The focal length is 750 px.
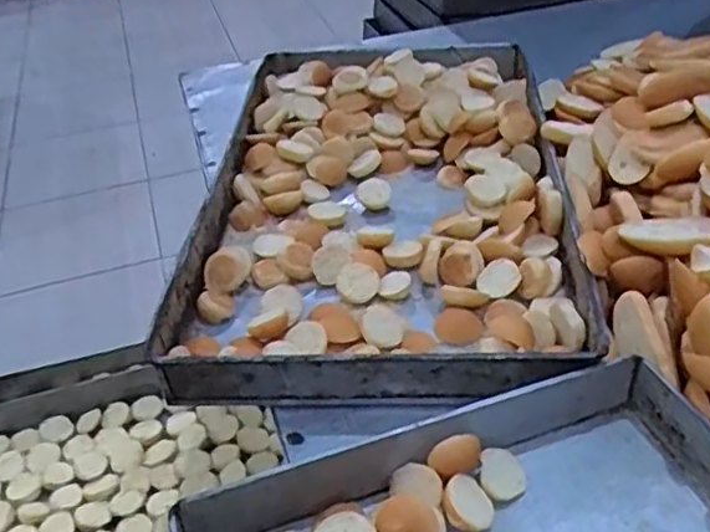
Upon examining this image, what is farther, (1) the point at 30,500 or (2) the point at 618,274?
(1) the point at 30,500

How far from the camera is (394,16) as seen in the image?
1413 mm

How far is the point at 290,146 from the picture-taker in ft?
2.933

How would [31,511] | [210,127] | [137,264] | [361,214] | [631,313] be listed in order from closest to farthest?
[631,313] < [361,214] < [31,511] < [210,127] < [137,264]

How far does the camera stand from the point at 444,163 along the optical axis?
0.882 meters

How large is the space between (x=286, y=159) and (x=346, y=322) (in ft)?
0.948

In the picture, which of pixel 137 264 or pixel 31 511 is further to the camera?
pixel 137 264

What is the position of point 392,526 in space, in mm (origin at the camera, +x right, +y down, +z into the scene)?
(25, 171, 495)

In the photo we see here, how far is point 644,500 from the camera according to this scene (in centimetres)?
53.2

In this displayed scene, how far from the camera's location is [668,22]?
120.0 cm

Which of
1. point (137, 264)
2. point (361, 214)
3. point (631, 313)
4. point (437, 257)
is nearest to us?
point (631, 313)

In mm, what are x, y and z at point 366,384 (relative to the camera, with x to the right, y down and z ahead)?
(9, 95, 600)

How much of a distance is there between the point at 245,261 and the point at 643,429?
1.293 ft

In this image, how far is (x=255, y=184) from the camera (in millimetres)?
859

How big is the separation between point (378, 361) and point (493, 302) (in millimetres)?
153

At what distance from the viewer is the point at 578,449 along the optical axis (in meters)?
0.565

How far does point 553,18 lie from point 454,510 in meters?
0.920

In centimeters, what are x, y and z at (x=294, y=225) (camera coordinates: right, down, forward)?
(-6.5, -4.4, 80.4)

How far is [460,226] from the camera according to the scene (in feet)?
2.482

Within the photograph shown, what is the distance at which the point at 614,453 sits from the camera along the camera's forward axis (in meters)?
0.563

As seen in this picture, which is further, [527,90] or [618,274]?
[527,90]

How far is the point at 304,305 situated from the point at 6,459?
52.8cm

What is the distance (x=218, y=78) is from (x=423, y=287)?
1.887ft
